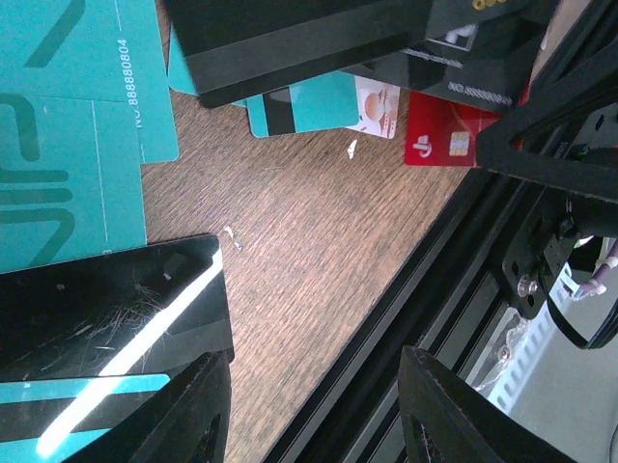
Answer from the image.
How much distance separates the camera from the point at column 251, row 238?
1. 152 millimetres 2. 317 millimetres

1

how far away is the point at column 459, row 334 from the camera in this shot
1. 140 millimetres 2. 236 millimetres 3. 49 millimetres 4. 83 millimetres

2

Measure the straight-line distance from the point at column 59, row 241 to the point at column 401, row 197.
1. 149 millimetres 2. 104 millimetres

1

